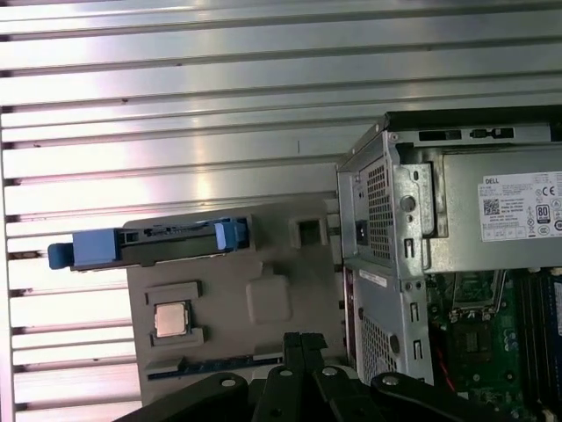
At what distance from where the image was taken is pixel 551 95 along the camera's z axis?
39.5cm

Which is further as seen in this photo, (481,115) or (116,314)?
(116,314)

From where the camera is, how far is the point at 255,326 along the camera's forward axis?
0.366m

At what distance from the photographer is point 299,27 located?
0.390 metres

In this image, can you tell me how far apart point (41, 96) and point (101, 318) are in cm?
25.3

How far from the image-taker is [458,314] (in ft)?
1.173

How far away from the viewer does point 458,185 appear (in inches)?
8.81

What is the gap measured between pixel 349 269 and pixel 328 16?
0.283 meters

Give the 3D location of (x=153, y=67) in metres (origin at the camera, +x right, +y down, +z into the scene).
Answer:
(-0.140, -0.164, 0.385)

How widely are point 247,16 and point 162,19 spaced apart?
9.5cm

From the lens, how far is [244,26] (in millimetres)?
389

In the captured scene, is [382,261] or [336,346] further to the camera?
[336,346]

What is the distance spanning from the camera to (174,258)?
0.726ft

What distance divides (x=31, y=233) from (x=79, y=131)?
0.123 m

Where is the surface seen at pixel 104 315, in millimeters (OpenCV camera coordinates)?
(-188, 108, 371)

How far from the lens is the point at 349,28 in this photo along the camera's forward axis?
39.2 cm

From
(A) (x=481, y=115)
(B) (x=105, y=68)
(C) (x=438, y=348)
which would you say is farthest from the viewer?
(B) (x=105, y=68)

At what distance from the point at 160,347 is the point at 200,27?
34.8 cm

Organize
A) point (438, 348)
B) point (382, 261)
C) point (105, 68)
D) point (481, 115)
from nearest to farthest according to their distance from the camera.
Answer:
point (481, 115) → point (382, 261) → point (438, 348) → point (105, 68)

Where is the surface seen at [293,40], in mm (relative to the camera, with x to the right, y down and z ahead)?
(17, -196, 390)

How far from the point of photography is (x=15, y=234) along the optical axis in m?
0.373

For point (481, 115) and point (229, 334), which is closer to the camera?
point (481, 115)

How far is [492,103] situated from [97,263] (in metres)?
0.427
